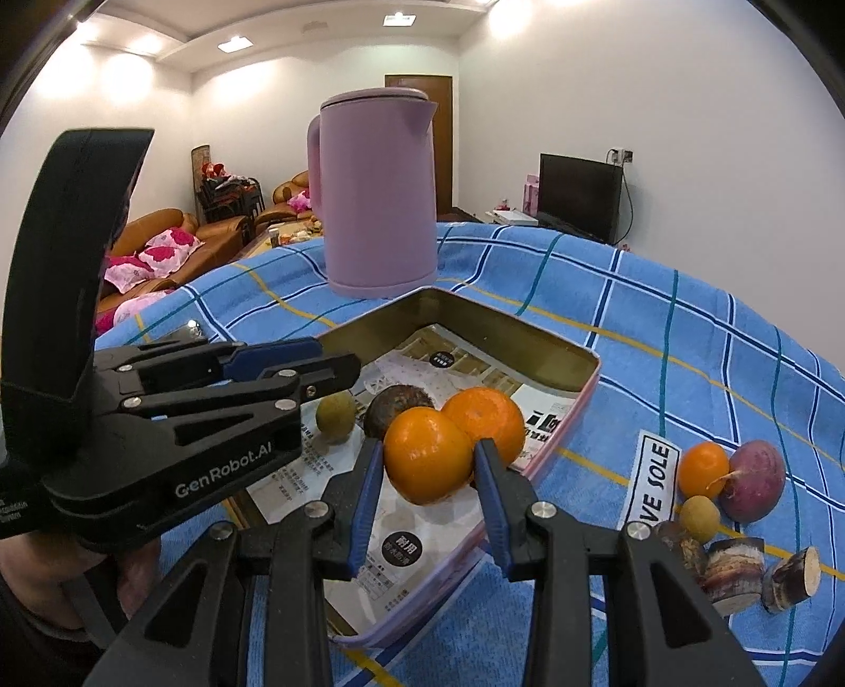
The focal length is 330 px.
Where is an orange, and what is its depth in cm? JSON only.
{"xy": [486, 420], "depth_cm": 15.4}
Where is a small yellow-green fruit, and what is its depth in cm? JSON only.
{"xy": [336, 415], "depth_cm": 17.5}
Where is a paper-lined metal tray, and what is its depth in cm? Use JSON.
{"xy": [507, 328], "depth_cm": 22.5}
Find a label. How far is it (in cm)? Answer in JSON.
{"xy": [653, 481], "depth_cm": 15.4}
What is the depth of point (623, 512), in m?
0.14
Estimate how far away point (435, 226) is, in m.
0.35
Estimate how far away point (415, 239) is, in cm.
33.2
